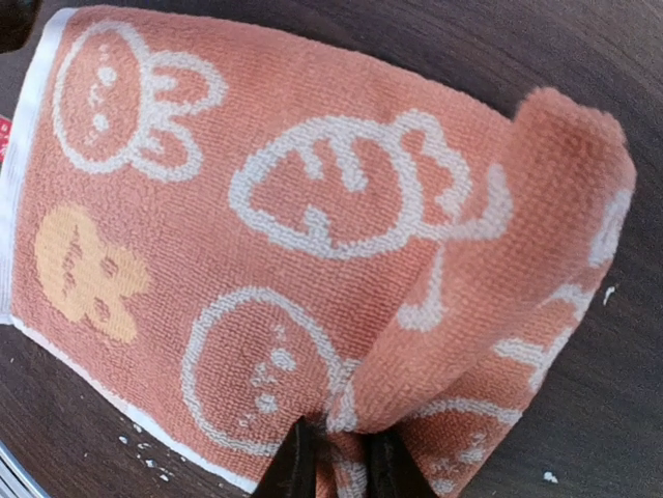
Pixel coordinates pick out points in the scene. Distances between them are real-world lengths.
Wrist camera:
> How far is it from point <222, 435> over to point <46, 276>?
The real-world distance between point <222, 435> and point <46, 276> is approximately 8.4 cm.
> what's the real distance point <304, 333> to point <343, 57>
Point <304, 333> and point <343, 57> are 7.1 cm apart.
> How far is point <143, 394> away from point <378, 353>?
Point <143, 394> and point <378, 353> sit about 7.6 cm from each other.
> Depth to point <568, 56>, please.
The depth of point <568, 56> is 8.7 cm.
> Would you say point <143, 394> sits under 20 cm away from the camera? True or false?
true
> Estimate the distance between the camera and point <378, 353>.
In camera coordinates, point <378, 353> has a depth of 7.1 cm.
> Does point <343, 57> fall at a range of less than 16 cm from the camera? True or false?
true
